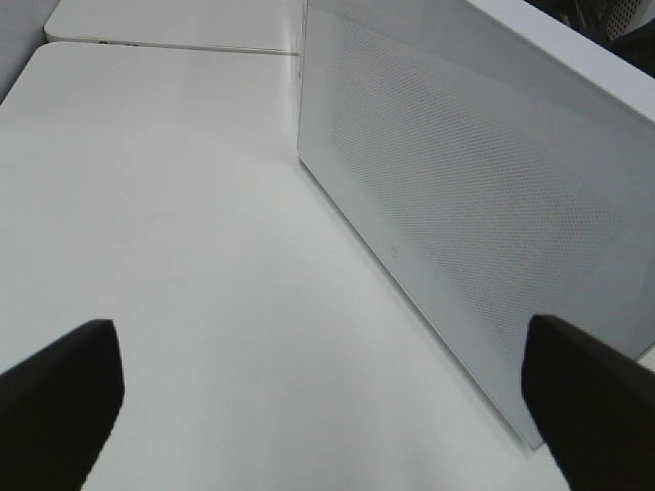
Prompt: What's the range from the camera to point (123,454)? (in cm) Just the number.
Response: 33.5

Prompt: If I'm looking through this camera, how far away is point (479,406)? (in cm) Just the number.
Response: 37.2

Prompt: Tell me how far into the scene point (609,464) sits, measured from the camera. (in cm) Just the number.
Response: 9.1

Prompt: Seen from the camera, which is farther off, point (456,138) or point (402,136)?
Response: point (402,136)

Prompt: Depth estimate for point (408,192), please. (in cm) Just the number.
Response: 37.3

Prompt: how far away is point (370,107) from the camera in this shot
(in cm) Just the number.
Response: 37.8

